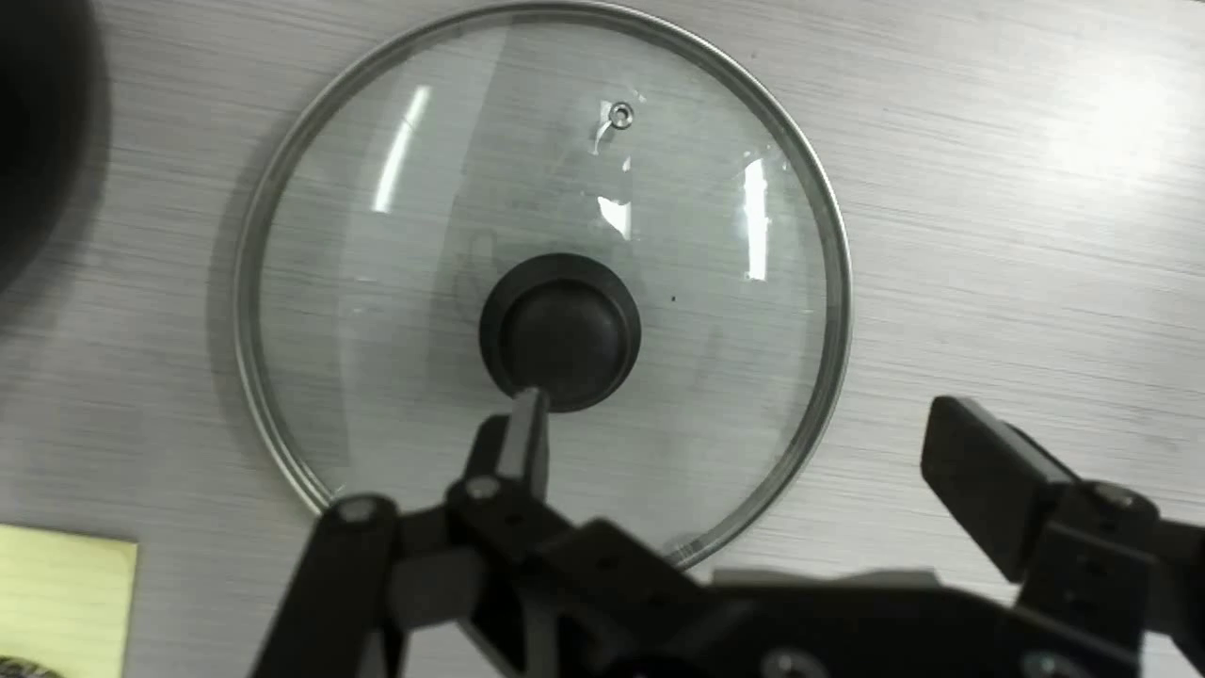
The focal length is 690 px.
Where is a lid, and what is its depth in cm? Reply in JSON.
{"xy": [546, 219], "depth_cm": 28.0}
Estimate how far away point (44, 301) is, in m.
0.27
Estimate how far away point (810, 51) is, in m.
0.28
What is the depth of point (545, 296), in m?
0.22
